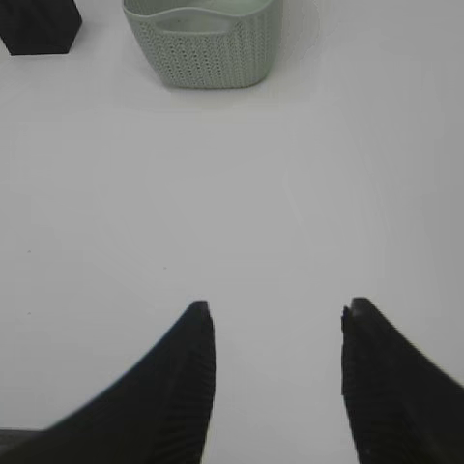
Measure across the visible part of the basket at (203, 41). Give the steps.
Physical size ≈ 13.8 cm
Edges: (138, 44), (276, 44)
Size in pixels = 276 − 138 = 138 px
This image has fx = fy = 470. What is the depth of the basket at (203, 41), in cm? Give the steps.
Depth = focal length × physical size / size in pixels = 470 × 13.8 / 138 = 47.0 cm
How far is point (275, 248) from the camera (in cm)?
38.7
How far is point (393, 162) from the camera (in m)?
0.44
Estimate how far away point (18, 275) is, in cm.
38.6
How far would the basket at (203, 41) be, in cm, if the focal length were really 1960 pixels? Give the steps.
Depth = focal length × physical size / size in pixels = 1960 × 13.8 / 138 = 196.0 cm
